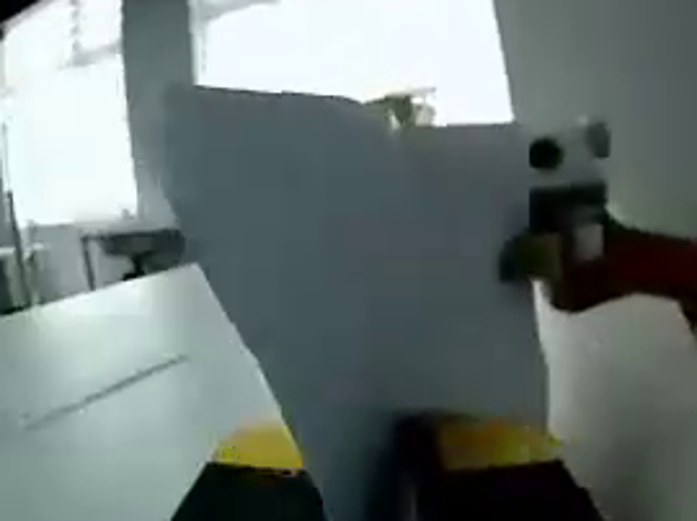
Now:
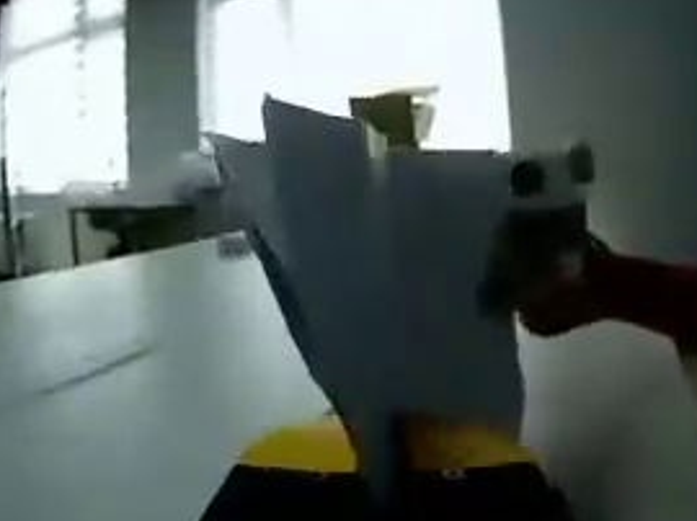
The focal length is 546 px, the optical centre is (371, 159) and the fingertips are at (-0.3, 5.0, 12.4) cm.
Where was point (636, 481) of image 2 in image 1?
[664, 464]
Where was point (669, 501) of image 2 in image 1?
out of view
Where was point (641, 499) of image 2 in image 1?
[669, 483]
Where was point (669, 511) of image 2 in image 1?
out of view
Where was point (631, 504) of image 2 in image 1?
[659, 489]
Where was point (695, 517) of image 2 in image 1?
out of view
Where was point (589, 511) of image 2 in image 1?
[617, 500]
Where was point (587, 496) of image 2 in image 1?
[614, 484]
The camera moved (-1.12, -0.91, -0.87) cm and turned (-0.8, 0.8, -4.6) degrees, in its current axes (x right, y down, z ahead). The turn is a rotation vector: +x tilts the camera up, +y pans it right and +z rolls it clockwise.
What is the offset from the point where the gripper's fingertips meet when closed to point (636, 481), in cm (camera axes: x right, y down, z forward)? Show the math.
Match in image 1: (664, 464)
Lens distortion: too large to triangulate
Depth: about 26.1 cm
Right of the camera: about 16.2 cm
Down from the camera: about 19.6 cm
Offset = (right, down, depth) - fingertips = (16.2, 19.6, 26.1) - (-0.3, 5.0, 12.4) = (16.5, 14.6, 13.7) cm
Would closing now pinch that exact spot? no
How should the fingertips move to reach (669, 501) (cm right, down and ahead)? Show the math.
Match in image 1: out of view, so can't triangulate
Depth: about 23.0 cm
Right of the camera: about 17.0 cm
Down from the camera: about 19.5 cm
Offset = (right, down, depth) - fingertips = (17.0, 19.5, 23.0) - (-0.3, 5.0, 12.4) = (17.3, 14.5, 10.6) cm
Would closing now pinch that exact spot? no
